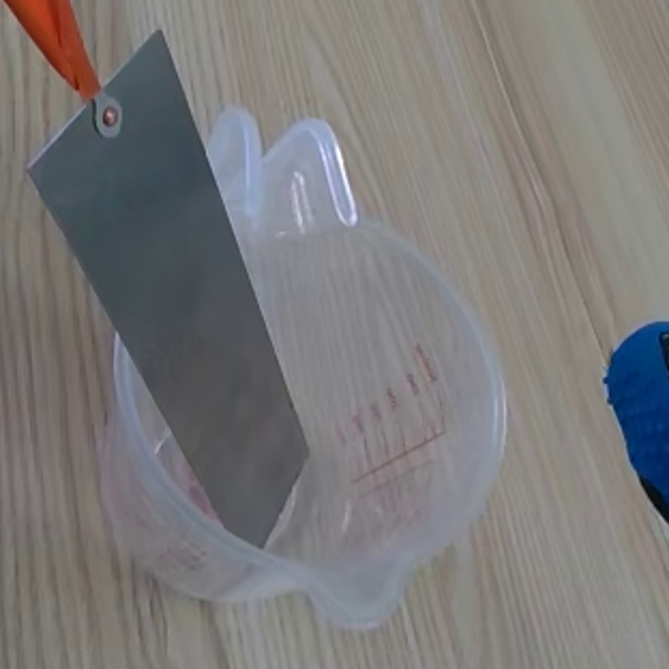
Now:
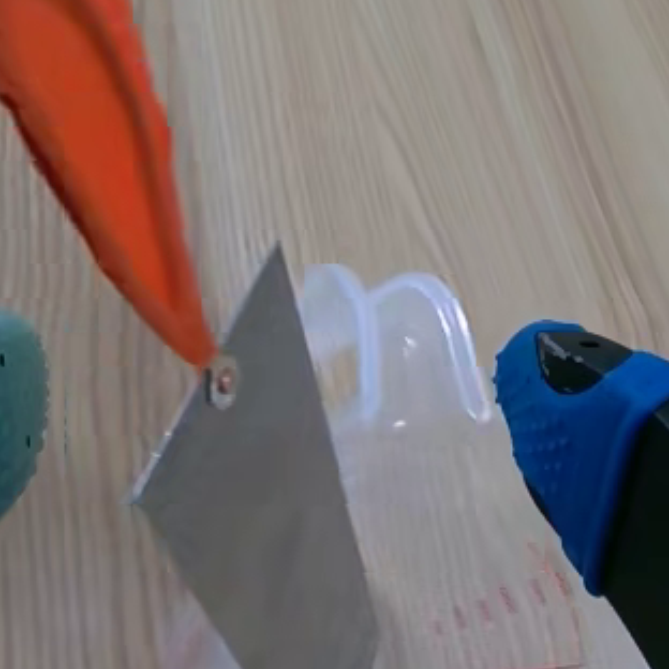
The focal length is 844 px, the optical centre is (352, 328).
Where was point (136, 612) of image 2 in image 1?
[79, 417]
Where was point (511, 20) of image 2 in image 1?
out of view
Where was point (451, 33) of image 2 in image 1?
out of view
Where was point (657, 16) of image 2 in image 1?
out of view
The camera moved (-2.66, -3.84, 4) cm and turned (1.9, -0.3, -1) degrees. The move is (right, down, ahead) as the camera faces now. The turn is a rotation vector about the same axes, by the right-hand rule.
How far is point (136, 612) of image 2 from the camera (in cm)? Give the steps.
Same point in image 1: (79, 417)
Lens distortion: small
Without the rotation = (79, 417) rotated by (-1.9, 0.3, 1) degrees = (81, 440)
Parallax in y = 440 − 612 = -172 px
Pixels from centre = 440 − 328 = 112 px
Depth = (focal length × move down − pixels from centre × move ahead) ÷ parallax = (844 × (-3.84) − 112 × 4) ÷ (-172) = (-3240.96 − 448) ÷ (-172) = -3688.96 ÷ (-172) = 21.4 cm
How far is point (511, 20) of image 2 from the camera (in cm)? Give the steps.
Same point in image 1: out of view, so can't triangulate
Depth ≈ 39.2 cm
